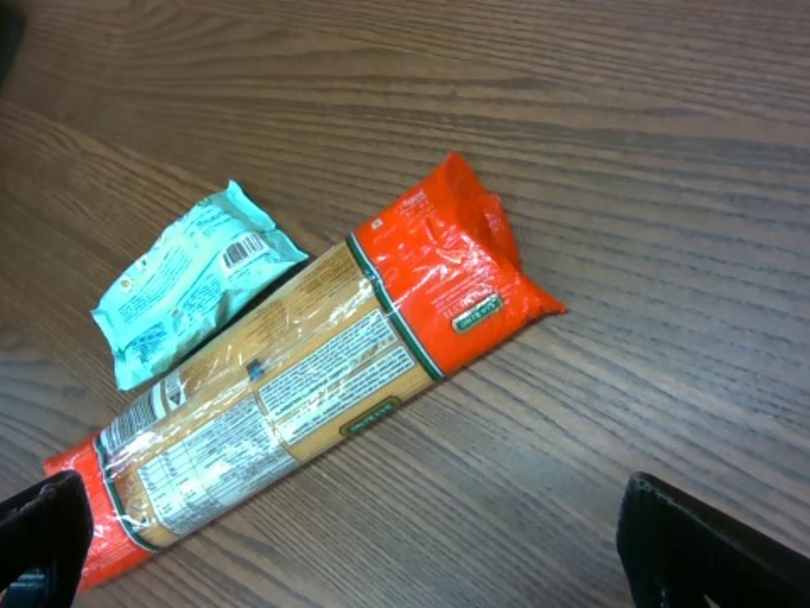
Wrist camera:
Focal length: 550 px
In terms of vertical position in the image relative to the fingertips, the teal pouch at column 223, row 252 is further up.
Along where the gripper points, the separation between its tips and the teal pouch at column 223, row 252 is 22.4 cm.
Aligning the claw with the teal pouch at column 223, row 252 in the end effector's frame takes 7.4 cm to the left and 3.3 cm down.
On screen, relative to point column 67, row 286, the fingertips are lower.
